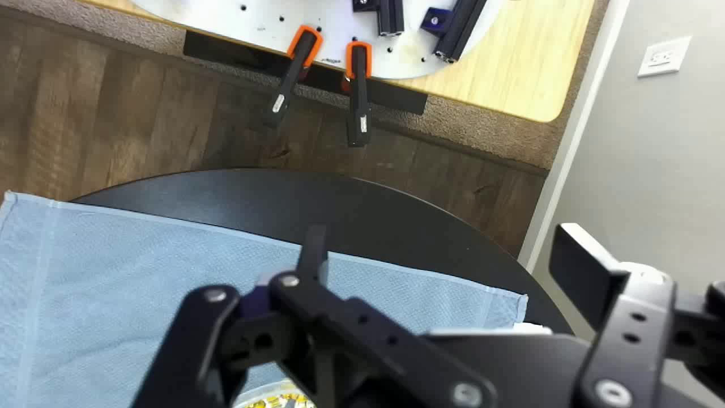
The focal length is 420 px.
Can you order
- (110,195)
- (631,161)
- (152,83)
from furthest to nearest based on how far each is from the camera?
(152,83), (631,161), (110,195)

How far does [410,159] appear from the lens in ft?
4.600

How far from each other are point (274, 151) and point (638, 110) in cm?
106.5

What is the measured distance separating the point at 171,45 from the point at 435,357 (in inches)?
56.19

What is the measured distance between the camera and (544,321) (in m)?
0.588

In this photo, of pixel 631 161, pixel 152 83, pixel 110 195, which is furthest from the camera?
pixel 152 83

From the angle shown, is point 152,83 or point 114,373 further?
point 152,83

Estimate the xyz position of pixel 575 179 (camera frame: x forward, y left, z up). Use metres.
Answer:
(1.326, -0.669, 0.082)

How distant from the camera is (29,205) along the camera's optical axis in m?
0.497

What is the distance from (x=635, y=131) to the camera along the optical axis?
113.4 cm

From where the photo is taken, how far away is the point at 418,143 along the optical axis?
1.396m

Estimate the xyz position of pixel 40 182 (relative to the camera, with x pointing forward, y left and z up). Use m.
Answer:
(1.281, 1.000, 0.070)

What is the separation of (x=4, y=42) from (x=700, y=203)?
1858 mm

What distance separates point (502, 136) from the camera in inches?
56.11

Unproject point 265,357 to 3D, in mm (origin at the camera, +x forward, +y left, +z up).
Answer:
(117, 28, -43)

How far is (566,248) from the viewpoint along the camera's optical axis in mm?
151

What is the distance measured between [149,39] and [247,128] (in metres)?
0.384

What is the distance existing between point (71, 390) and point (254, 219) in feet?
1.022

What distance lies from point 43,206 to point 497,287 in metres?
0.582

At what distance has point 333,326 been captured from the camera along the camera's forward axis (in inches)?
3.56

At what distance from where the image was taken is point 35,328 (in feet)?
1.660

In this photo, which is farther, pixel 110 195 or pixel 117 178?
pixel 117 178

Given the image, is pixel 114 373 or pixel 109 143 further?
pixel 109 143
